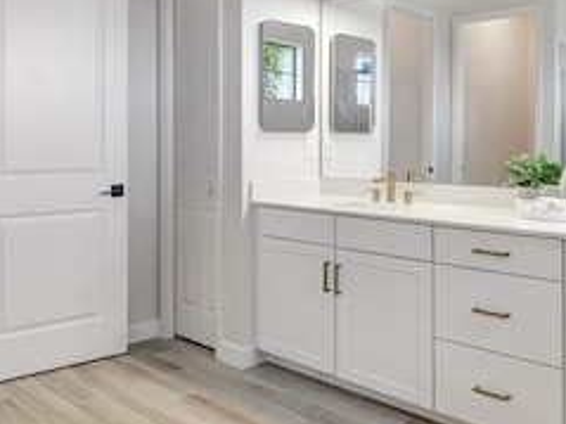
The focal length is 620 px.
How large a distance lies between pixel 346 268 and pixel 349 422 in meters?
0.62

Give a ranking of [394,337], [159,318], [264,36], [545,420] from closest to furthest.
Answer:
[545,420]
[394,337]
[264,36]
[159,318]

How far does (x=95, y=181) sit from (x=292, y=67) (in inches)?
47.6

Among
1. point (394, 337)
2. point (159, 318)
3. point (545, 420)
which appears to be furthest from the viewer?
point (159, 318)

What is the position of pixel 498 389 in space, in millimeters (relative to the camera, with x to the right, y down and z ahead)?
(790, 628, 2309)

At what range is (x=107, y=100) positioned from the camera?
10.9ft

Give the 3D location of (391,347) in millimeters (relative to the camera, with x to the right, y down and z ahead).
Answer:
(463, 543, 2654)

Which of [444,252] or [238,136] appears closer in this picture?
[444,252]

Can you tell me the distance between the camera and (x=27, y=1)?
9.98 ft

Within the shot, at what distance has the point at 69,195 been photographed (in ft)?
10.7

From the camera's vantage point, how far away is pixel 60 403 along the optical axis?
291 cm

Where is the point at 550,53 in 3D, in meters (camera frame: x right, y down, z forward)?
(1.17, -0.70, 2.57)

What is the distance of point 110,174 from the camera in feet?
11.1

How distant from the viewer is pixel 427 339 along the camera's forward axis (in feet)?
8.27

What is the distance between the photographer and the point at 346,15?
134 inches

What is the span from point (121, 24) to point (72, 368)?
5.90ft

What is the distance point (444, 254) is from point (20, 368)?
2110 mm

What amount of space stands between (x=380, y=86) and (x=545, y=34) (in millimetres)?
959

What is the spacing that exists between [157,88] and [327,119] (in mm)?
1025

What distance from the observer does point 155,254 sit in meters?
3.76

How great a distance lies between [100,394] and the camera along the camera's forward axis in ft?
9.86

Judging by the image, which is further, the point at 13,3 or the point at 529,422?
the point at 13,3

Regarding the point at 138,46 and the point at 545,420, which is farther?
the point at 138,46
